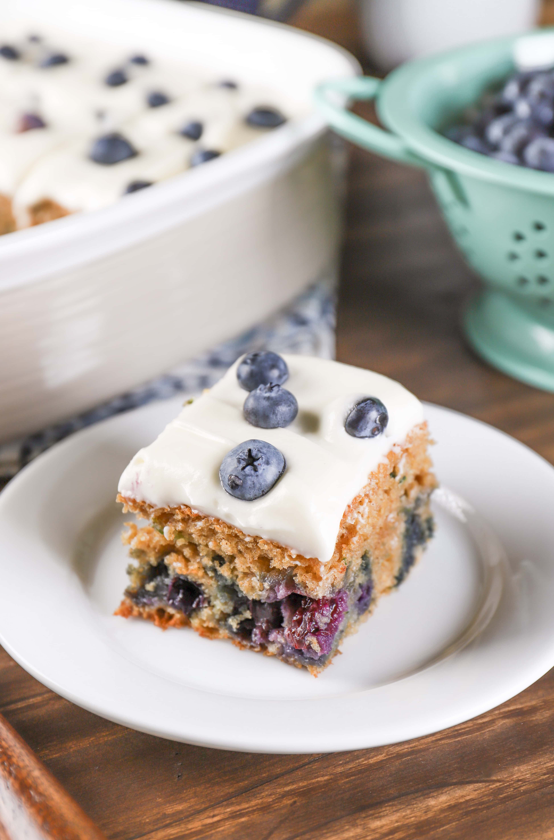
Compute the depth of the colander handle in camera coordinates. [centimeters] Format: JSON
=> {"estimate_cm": 38.5}
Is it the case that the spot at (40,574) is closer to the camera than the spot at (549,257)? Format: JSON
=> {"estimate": true}
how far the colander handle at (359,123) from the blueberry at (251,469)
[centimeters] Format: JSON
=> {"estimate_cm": 14.5}
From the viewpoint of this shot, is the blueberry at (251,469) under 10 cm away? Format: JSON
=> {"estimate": false}
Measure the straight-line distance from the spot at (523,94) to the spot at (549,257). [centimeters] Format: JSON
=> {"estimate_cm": 7.4}
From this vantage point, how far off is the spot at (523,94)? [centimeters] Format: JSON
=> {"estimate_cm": 41.1}
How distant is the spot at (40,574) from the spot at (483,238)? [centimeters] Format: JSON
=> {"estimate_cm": 16.6}
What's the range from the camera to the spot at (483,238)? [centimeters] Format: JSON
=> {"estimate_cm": 38.1}
